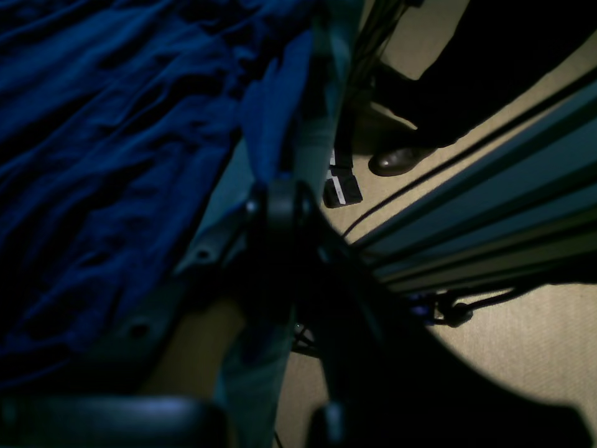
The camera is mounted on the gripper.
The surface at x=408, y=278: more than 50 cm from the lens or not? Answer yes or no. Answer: No
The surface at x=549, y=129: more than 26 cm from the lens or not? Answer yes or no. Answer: No
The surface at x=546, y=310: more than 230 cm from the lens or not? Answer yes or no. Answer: No
